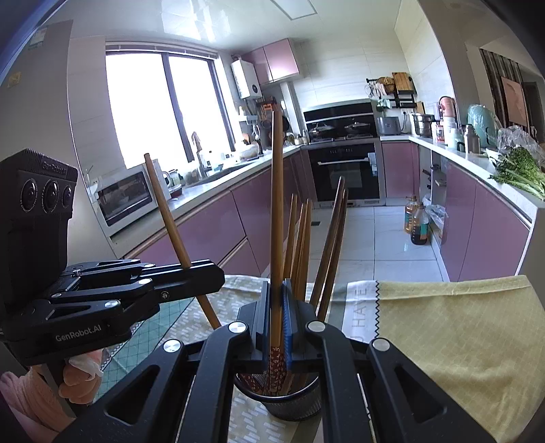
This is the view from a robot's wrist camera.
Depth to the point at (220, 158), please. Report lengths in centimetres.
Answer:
181.5 centimetres
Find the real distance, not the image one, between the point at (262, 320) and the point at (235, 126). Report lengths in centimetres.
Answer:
250.0 centimetres
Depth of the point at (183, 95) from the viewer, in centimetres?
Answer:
155.0 centimetres
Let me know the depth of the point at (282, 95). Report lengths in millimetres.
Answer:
2378 millimetres
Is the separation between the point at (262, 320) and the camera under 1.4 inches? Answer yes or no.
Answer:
No
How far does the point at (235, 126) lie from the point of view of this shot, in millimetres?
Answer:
2170 millimetres
